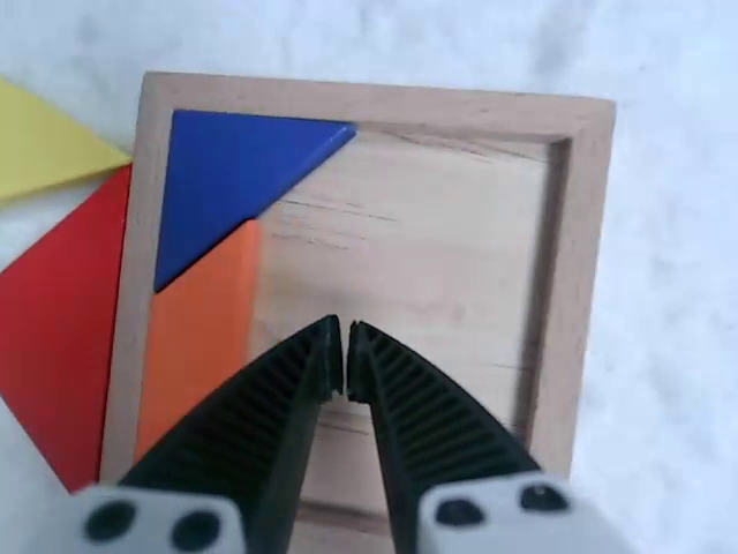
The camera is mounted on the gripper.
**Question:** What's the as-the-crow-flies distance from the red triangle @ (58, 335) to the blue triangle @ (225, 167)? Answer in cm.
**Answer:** 6.7 cm

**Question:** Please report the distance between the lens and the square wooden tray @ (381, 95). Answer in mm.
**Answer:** 141 mm

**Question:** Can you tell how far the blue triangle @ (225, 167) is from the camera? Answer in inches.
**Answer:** 5.6 in

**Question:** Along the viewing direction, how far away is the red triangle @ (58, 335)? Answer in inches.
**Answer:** 5.8 in

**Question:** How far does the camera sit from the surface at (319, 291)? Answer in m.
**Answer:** 0.143 m

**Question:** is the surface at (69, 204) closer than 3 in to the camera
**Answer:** No

